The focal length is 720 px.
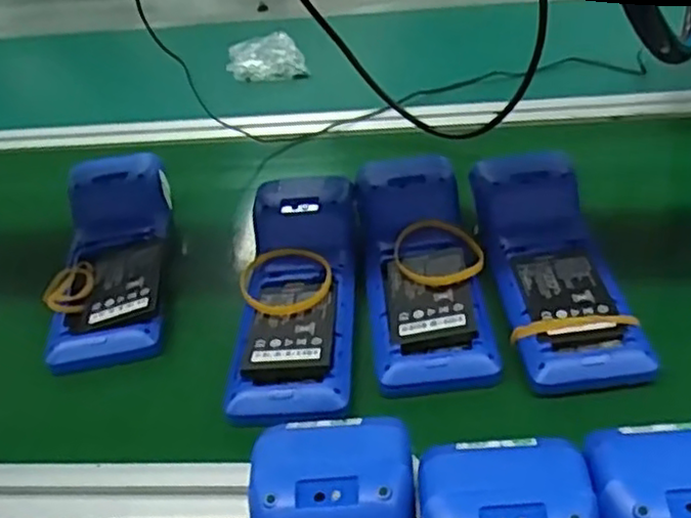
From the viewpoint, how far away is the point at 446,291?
503mm

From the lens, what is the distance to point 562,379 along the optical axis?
43.9cm

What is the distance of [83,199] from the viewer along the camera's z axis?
0.64 m

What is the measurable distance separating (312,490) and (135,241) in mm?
334

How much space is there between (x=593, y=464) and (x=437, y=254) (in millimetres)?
222

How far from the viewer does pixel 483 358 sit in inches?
18.18

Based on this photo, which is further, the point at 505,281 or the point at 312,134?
the point at 312,134

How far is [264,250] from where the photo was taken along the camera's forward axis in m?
0.56

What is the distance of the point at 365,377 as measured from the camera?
49.2 centimetres

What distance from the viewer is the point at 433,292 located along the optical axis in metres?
0.51

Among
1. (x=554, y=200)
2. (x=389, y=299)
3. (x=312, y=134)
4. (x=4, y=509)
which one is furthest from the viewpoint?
(x=312, y=134)

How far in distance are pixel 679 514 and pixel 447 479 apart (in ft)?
0.34

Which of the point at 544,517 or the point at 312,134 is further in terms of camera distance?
the point at 312,134

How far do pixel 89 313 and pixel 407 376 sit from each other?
0.24 meters

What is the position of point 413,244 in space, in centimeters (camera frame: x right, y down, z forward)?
(5.2, -1.1, 54.7)

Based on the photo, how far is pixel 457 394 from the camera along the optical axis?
1.545 ft

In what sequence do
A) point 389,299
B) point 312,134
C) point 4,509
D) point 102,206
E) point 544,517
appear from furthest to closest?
point 312,134 → point 102,206 → point 389,299 → point 4,509 → point 544,517

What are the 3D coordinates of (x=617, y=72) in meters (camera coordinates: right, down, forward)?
(0.294, -0.202, 0.767)

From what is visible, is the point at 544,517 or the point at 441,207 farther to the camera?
the point at 441,207

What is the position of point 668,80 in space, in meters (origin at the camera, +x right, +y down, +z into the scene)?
(0.348, -0.192, 0.762)

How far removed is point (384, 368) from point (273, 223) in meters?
0.16

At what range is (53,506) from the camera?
16.89 inches

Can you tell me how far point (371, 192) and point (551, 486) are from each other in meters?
0.30
